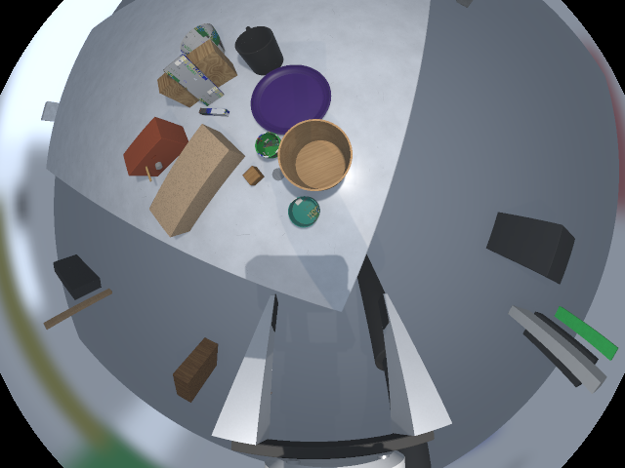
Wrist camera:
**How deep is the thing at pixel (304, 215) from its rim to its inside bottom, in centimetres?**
3 cm

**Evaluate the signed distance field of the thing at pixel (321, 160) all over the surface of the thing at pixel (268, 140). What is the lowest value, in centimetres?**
2 cm

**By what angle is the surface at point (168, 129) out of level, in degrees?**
90 deg

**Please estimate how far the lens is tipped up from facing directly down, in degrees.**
13 deg

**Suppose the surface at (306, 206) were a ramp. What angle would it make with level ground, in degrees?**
0 deg

